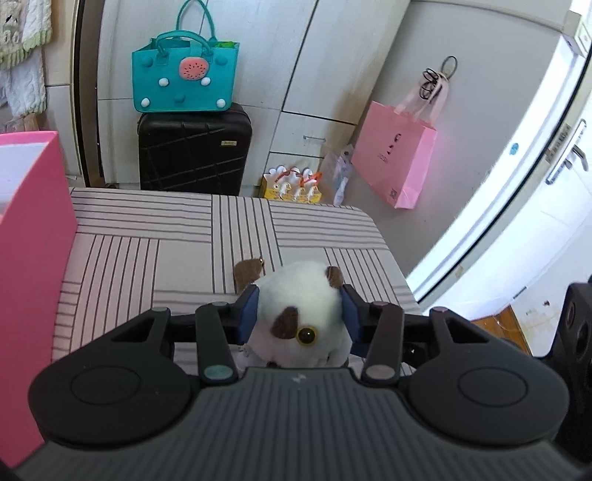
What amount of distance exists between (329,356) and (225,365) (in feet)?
0.281

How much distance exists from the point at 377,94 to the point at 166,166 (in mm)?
843

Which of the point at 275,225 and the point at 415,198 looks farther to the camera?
the point at 415,198

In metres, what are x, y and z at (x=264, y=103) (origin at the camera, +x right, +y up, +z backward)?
(-0.123, 0.462, -0.947)

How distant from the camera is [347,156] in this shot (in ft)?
3.642

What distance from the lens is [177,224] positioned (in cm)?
27.4

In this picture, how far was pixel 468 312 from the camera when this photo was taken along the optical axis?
3.591 feet

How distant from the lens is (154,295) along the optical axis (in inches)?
8.28

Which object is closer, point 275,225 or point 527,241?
point 275,225

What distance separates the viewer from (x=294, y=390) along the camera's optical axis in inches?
2.07

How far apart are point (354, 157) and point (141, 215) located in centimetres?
84.9

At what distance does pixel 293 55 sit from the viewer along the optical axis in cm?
83.2

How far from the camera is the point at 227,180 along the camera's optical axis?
881 millimetres

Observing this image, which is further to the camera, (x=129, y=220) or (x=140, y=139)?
(x=140, y=139)

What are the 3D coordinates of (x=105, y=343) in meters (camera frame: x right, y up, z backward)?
(-0.056, -0.033, -0.060)

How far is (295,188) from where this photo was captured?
1.149 meters

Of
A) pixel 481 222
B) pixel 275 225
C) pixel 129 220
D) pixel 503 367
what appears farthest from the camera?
pixel 481 222

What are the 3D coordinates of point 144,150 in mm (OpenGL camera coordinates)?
(-450, 228, -700)

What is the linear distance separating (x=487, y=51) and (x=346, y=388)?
2.796ft

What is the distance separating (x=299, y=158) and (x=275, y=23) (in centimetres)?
59.3

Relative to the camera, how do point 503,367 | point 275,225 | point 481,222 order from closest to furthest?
1. point 503,367
2. point 275,225
3. point 481,222

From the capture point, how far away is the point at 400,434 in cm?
4.0

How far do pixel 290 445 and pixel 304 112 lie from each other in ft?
3.607
